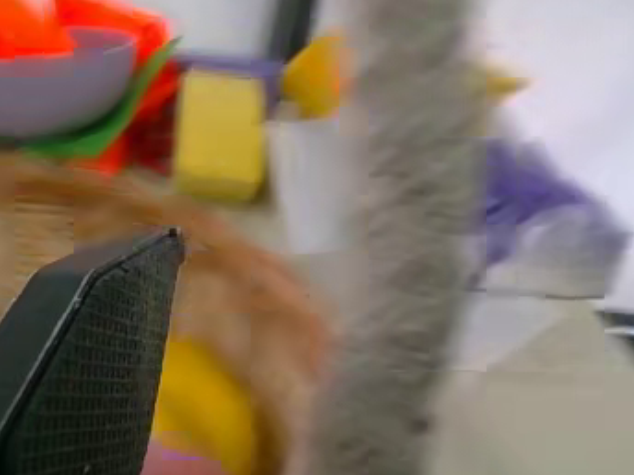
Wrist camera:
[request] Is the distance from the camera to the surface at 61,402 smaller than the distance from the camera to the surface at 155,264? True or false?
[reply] True.
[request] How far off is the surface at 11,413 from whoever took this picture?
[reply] 6.1 cm.
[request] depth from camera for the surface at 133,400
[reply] 8.5 cm.
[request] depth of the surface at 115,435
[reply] 7.9 cm.
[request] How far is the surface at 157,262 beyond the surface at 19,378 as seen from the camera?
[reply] 3.2 cm.
